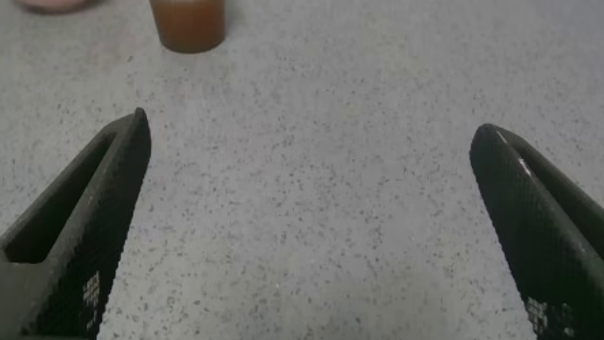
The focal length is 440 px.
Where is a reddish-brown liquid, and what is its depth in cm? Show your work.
Pixel: (187, 0)
Endpoints: (154, 13), (224, 10)
Span in the image = sqrt((224 - 154)^2 + (13 - 10)^2) = 70 px
Physical span: about 6.8 cm
Depth = focal length * physical span / span in the image = 440 * 6.8 / 70 = 42.7 cm
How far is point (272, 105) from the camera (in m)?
0.404
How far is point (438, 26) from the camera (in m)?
0.507
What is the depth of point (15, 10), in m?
0.519
